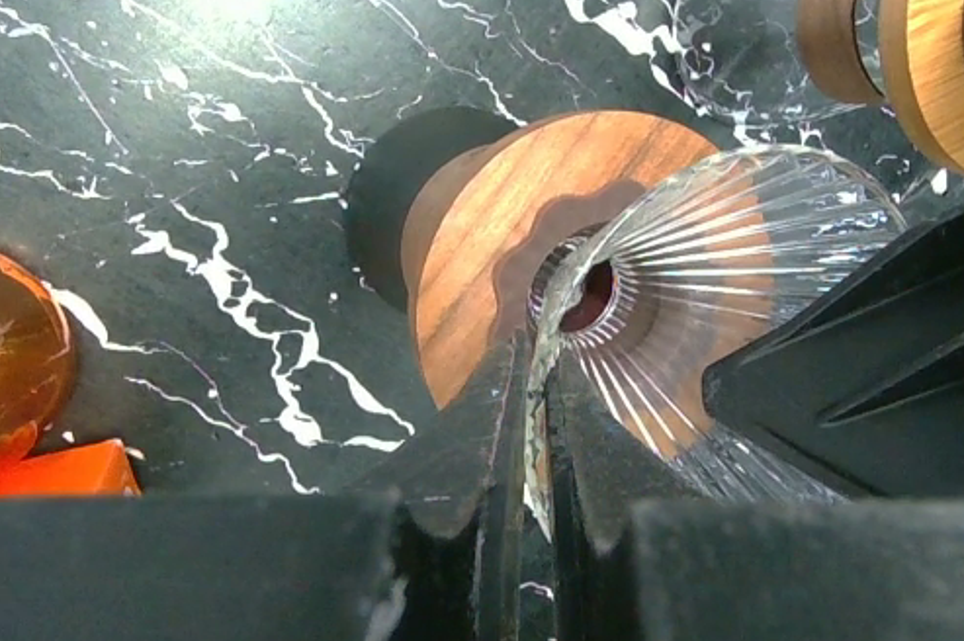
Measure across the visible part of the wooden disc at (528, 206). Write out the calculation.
Actual span ≈ 7.2 cm
Edges: (410, 319), (629, 112)
Apparent span = sqrt((629 - 410)^2 + (319 - 112)^2) = 301 px
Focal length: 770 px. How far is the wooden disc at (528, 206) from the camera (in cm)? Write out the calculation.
Depth = focal length * actual span / apparent span = 770 * 7.2 / 301 = 18.4 cm
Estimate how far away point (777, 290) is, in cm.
19.4
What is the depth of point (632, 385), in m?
0.21
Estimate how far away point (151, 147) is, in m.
0.28
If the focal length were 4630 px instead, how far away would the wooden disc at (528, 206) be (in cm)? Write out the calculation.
Depth = focal length * actual span / apparent span = 4630 * 7.2 / 301 = 110.8 cm
